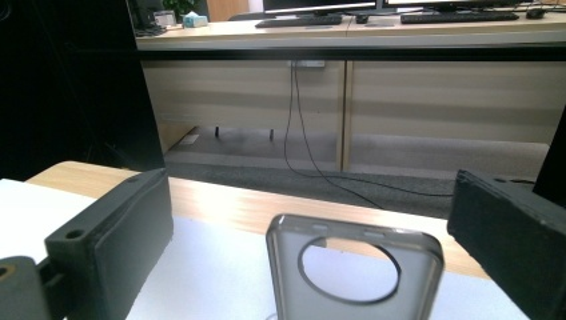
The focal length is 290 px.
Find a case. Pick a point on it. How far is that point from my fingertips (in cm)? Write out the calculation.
Where the fingertips would meet: pixel (305, 176), depth ~ 11.2 cm
Case: pixel (298, 232), depth ~ 14.0 cm
Forward = object depth - fingertip depth = 14.0 - 11.2 = 2.8 cm
Right of the fingertips ~ -0.1 cm
Down from the fingertips ~ 2.9 cm
Distance = sqrt(forward**2 + right**2 + down**2) = sqrt(2.8**2 + (-0.1)**2 + 2.9**2) = 4.0 cm
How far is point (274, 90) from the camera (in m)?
1.45
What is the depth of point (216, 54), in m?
1.02
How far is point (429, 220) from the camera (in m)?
0.38
